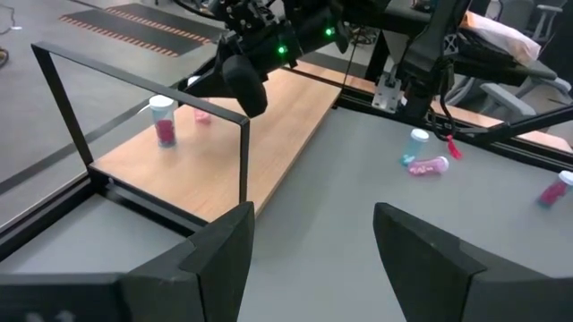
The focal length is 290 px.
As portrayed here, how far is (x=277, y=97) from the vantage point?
50.3 cm

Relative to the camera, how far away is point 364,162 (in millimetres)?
476

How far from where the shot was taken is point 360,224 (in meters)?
0.376

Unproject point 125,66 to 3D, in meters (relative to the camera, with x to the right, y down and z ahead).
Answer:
(-1.330, -0.790, 2.344)

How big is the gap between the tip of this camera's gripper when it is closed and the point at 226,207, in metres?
0.216

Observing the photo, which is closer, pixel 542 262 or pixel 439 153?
pixel 542 262

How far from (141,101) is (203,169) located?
195.7 cm

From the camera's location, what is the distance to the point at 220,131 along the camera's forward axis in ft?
1.336

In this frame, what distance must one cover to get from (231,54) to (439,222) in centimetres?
35.3

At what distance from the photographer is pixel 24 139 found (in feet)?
5.156

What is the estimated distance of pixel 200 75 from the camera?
14.46 inches

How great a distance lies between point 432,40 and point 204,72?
0.364 meters

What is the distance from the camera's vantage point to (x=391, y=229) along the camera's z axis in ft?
0.299

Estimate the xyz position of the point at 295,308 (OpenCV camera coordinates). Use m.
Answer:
(0.007, 0.142, 0.283)

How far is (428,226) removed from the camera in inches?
3.24

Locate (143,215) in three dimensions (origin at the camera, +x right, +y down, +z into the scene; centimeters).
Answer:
(-17.0, 6.0, 33.7)

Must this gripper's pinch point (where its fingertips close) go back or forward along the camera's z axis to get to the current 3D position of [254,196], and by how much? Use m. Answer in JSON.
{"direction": "forward", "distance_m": 0.216}

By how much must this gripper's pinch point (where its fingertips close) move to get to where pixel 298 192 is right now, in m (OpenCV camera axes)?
(0.003, 0.021, 0.291)

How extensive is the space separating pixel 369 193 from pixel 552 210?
0.304 m

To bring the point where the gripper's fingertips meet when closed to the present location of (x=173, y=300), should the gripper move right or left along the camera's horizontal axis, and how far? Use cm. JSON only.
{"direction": "left", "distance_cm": 2.9}

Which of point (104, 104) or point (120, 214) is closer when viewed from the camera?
point (120, 214)

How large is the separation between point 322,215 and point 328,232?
26mm

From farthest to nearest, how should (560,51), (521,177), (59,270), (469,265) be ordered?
(560,51), (521,177), (59,270), (469,265)

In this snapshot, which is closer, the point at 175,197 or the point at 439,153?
the point at 175,197

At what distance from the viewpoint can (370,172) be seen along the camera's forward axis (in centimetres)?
45.8

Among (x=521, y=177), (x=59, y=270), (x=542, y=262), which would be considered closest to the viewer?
(x=59, y=270)

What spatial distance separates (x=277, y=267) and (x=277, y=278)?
0.040 ft
